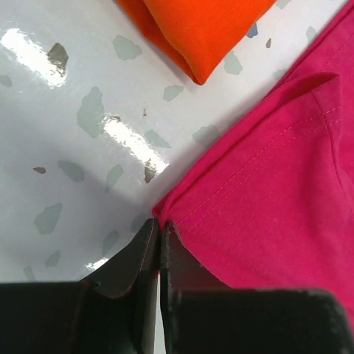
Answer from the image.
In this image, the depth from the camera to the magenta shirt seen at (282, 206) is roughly 0.178 m.
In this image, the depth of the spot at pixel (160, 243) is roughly 0.116 m.
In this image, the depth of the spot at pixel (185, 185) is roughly 0.154 m.
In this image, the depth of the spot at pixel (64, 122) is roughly 0.130 m.
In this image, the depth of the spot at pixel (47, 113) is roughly 0.127 m.
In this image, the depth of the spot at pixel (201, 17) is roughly 0.116 m.
